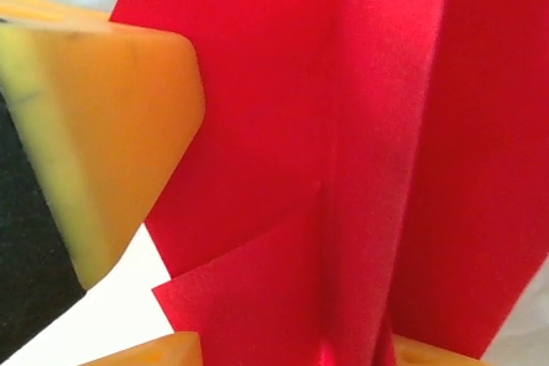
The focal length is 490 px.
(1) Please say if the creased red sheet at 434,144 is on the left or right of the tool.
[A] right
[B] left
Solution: A
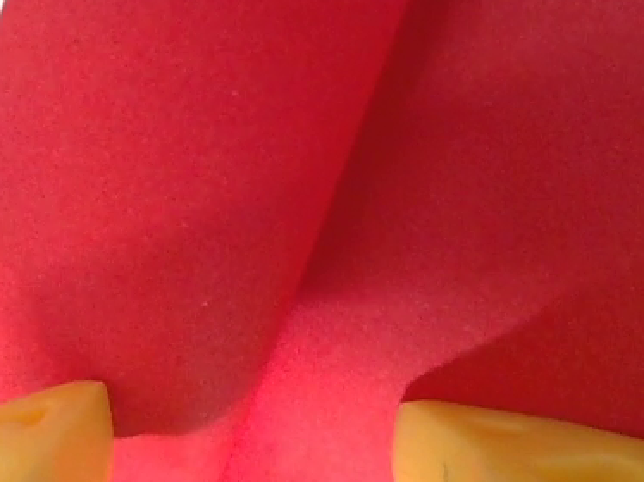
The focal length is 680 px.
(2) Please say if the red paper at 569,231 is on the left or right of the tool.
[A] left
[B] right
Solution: B
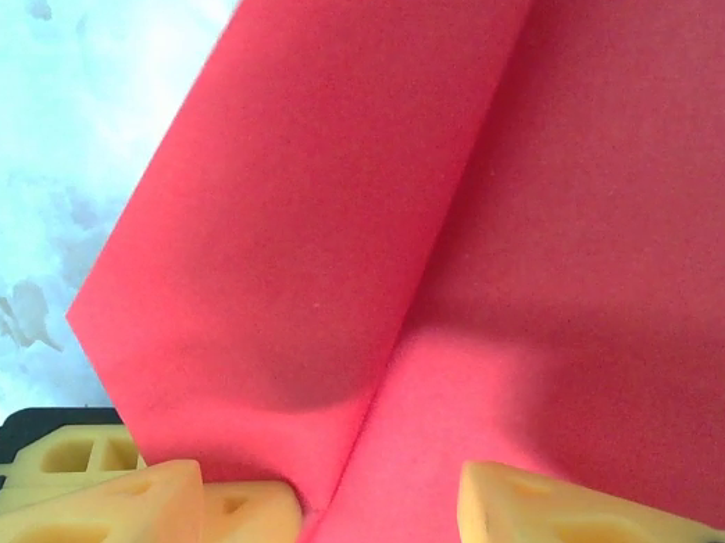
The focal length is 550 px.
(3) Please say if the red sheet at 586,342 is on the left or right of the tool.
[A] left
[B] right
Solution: B
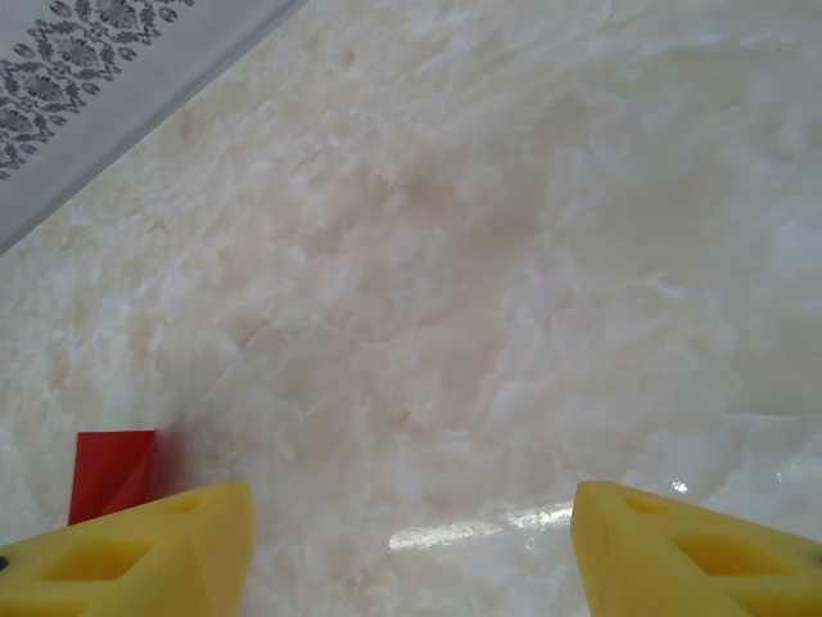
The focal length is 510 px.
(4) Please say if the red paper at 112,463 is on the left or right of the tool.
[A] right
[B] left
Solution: B
